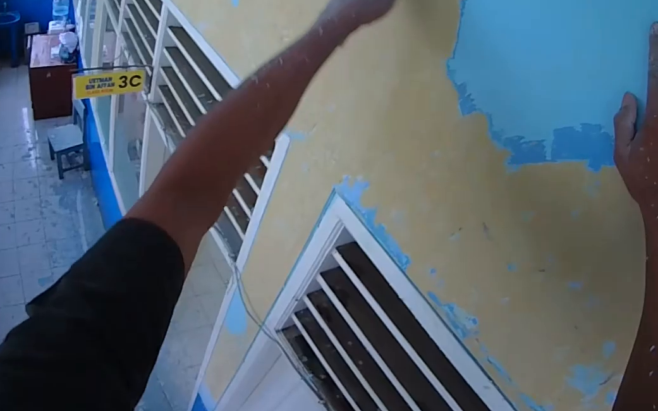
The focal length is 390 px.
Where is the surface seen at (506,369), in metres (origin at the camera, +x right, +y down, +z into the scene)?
(0.248, 0.233, 0.465)

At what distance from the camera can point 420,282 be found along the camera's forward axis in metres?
0.568

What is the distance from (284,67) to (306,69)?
1.05 inches

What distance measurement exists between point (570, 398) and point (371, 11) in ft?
1.800

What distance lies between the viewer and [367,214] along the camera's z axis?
2.062ft

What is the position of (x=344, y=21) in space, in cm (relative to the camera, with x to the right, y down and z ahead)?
(1.9, -18.7, 36.6)

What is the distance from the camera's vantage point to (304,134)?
2.339 feet

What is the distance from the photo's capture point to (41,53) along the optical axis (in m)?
4.061

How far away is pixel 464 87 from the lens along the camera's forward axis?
0.450 metres

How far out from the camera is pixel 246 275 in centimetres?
102.2

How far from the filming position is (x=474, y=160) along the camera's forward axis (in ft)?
1.515

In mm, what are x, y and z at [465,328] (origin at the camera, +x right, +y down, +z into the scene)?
(196, 179, 514)

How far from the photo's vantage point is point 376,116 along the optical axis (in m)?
0.572

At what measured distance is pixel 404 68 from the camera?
509mm

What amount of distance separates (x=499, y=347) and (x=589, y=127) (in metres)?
0.305
